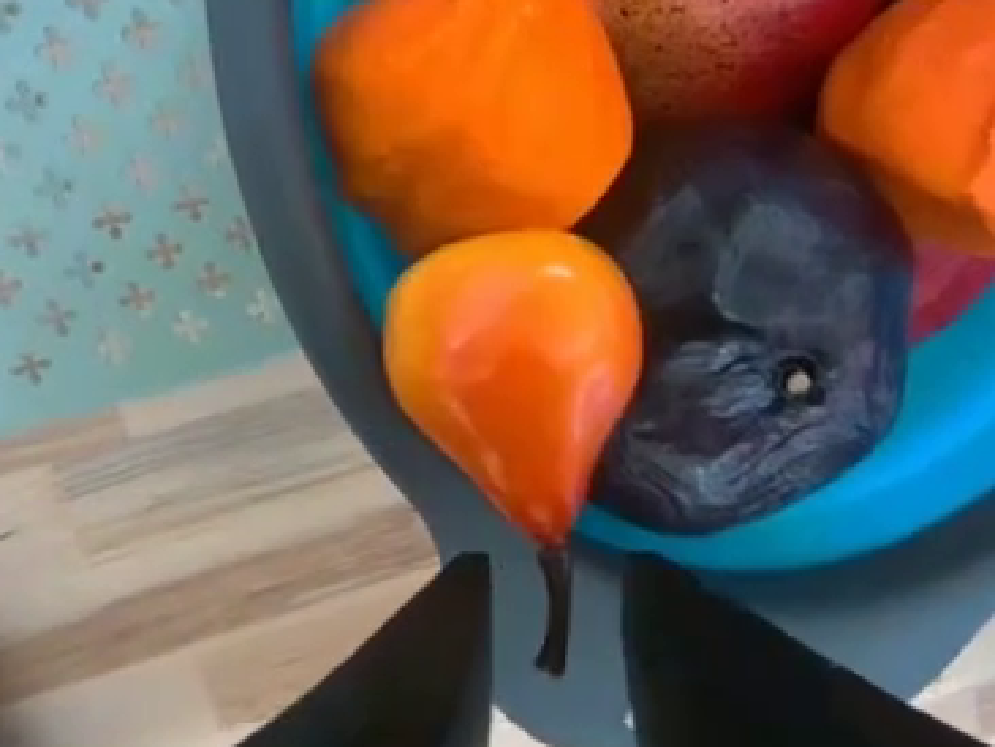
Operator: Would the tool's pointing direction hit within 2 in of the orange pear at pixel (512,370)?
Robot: Yep.
